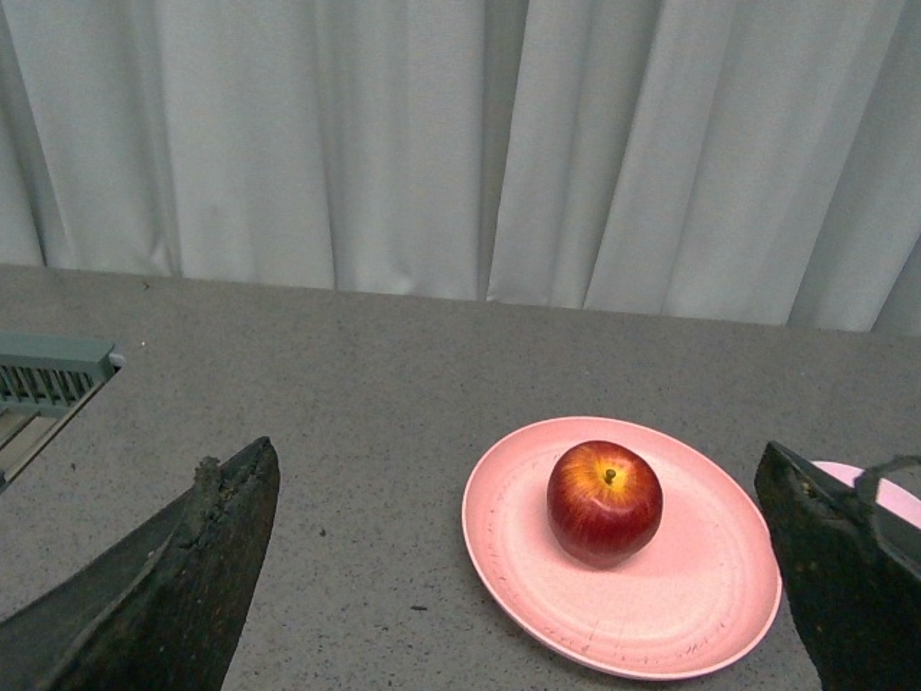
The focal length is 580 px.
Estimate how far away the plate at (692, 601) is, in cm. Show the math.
Physical size ≈ 22.3 cm
Edge pixels: (473, 474), (770, 622)
Size in pixels = √((770 − 473)² + (622 − 474)²) = 332 px
Distance from the camera = focal length × physical size / size in pixels = 580 × 22.3 / 332 = 39.0 cm
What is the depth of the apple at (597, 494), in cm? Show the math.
Physical size ≈ 7.9 cm
Edge pixels: (569, 451), (635, 550)
Size in pixels = √((635 − 569)² + (550 − 451)²) = 119 px
Distance from the camera = focal length × physical size / size in pixels = 580 × 7.9 / 119 = 38.5 cm
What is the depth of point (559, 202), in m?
0.677
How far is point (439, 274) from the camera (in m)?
0.751
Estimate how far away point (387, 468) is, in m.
0.494
